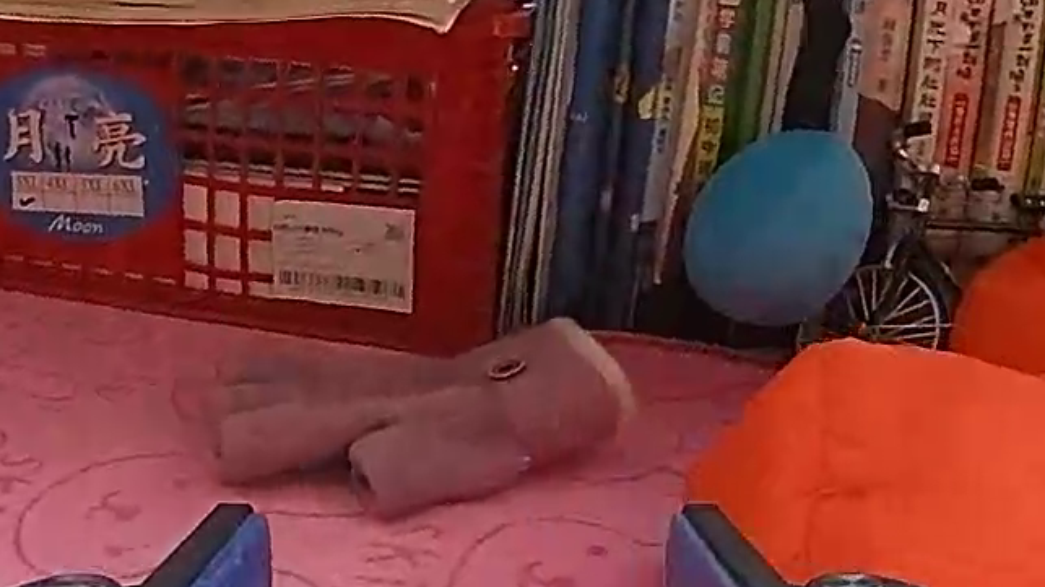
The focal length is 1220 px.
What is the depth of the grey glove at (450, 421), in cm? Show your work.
True size ~ 13.5 cm
Edge pixels: (211, 452), (632, 398)
Size in pixels = sqrt((632 - 211)**2 + (452 - 398)**2) = 424 px
Depth = focal length * true size / size in pixels = 1220 * 13.5 / 424 = 38.8 cm
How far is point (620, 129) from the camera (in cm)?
47.0
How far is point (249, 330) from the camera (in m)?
0.48
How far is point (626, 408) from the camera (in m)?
0.39
